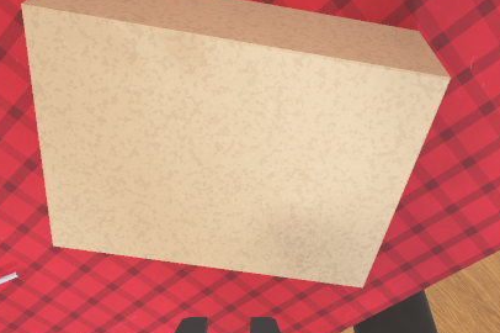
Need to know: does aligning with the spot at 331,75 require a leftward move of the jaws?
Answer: no
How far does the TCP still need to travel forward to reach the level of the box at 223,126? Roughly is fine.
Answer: 8 centimetres
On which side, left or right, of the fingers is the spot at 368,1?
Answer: right
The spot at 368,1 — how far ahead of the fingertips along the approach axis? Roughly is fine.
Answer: 13 centimetres
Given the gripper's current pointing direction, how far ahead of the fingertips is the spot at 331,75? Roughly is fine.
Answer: 8 centimetres
